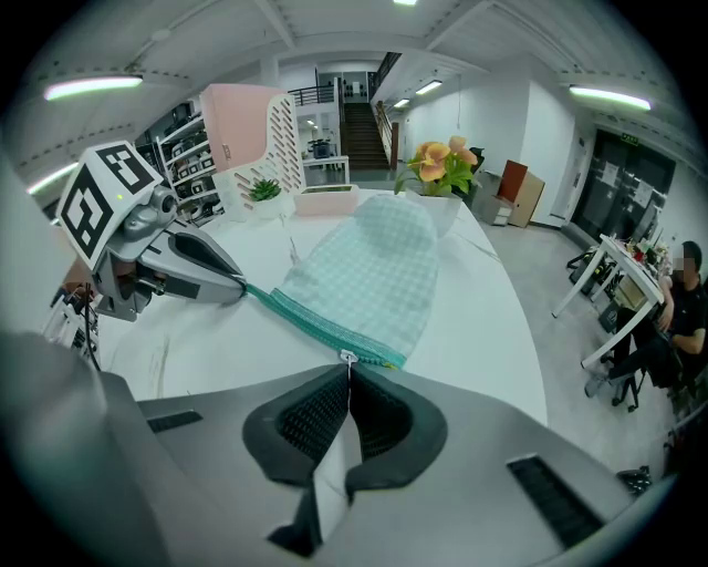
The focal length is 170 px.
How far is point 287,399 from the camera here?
0.201ft

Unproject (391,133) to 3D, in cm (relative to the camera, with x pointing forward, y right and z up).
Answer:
(337.1, 100.4, 371.6)

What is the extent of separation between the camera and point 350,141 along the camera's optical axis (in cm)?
360.0

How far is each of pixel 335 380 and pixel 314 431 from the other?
3.0 cm

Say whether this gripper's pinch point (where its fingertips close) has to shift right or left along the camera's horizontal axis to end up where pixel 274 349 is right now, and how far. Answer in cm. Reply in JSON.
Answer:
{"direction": "left", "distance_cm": 5.6}

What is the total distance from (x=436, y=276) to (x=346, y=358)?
0.350 feet

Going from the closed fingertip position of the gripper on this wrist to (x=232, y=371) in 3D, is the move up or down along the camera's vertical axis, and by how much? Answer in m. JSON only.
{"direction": "down", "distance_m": 0.021}

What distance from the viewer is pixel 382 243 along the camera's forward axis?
172 millimetres

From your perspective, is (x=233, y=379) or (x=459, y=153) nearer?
(x=233, y=379)

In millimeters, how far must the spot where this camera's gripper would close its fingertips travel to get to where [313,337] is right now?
34

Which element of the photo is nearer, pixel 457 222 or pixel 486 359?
pixel 486 359

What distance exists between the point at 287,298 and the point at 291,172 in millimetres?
460

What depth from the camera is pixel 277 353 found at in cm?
12.0

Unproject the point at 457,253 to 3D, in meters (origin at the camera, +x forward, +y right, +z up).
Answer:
(0.211, 0.150, 0.038)

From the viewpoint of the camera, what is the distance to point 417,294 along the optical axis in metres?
0.141

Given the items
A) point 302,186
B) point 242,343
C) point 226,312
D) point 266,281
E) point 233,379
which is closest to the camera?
point 233,379

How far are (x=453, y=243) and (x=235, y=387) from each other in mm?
310

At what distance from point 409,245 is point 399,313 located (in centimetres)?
7.1

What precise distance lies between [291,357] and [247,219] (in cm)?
37.5

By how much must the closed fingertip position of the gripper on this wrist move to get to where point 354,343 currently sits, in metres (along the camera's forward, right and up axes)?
(0.014, 0.009, 0.005)

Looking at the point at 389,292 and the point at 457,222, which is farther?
the point at 457,222

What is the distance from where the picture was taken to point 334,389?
0.084 meters

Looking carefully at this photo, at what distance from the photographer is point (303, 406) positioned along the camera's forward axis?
0.061 m

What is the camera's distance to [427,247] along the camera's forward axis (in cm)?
15.6

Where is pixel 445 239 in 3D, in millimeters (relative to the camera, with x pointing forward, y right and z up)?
(238, 147, 63)

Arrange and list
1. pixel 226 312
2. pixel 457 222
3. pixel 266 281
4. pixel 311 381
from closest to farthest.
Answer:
pixel 311 381, pixel 226 312, pixel 266 281, pixel 457 222

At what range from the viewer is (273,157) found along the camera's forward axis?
1.169 feet
